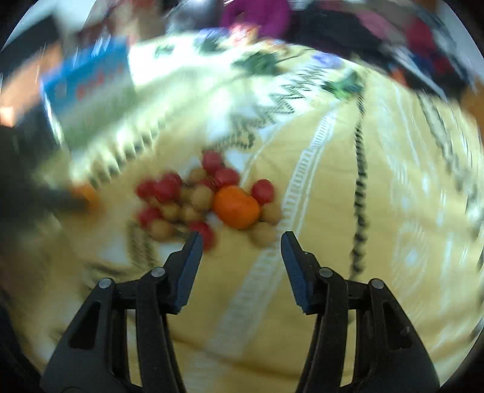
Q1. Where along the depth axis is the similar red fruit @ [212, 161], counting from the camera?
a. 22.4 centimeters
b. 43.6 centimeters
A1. a

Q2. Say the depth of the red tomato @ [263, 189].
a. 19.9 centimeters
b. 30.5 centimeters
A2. a

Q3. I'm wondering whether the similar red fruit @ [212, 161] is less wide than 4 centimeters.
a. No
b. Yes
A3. b

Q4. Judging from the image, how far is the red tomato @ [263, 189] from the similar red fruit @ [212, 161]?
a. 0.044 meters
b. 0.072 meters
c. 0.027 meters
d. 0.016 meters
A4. b

